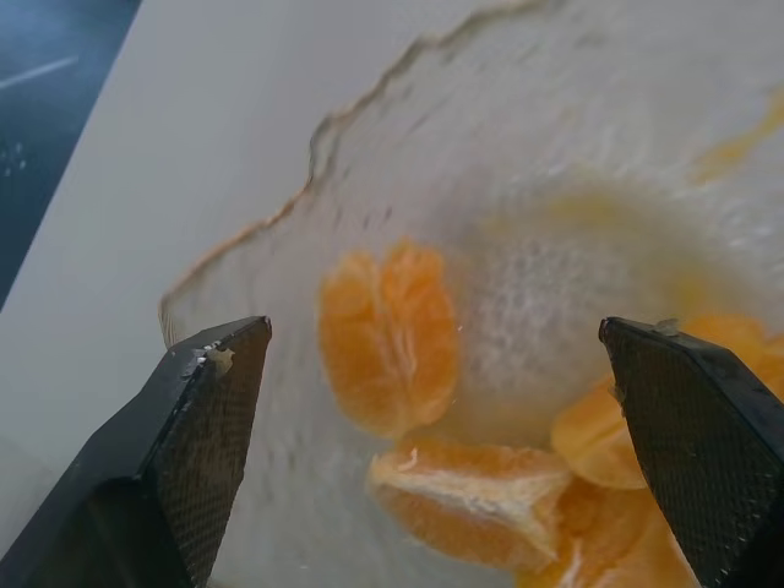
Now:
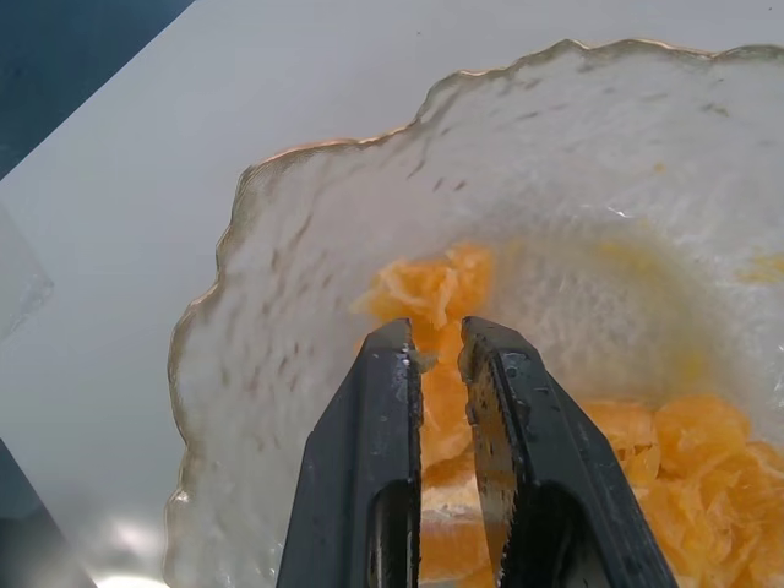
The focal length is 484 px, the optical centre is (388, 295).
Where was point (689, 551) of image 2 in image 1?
hidden
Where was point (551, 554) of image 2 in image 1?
on the gripper
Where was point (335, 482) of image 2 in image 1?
on the gripper
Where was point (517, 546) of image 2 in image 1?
on the gripper
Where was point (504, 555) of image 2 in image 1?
on the gripper
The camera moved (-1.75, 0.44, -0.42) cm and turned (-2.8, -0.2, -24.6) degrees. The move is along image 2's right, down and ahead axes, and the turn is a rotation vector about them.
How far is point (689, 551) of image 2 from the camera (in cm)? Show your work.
Match in image 1: hidden, so can't triangulate
Depth ≈ 12.2 cm
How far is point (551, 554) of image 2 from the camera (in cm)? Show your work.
Match in image 1: it moves with the camera, so can't triangulate
Depth ≈ 6.5 cm
